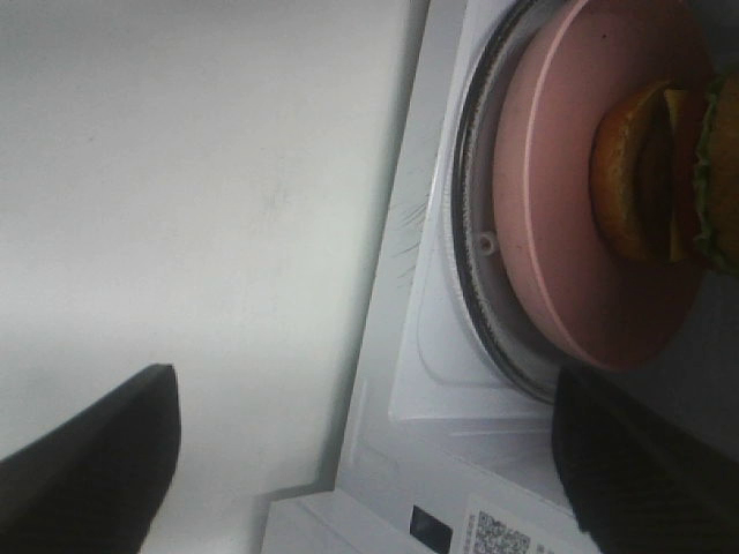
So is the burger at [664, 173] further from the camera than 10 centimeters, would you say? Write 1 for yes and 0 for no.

1

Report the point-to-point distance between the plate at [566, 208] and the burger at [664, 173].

roughly 5.2 centimeters

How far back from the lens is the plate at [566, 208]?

The camera is 31.9 centimeters from the plate at [566, 208].

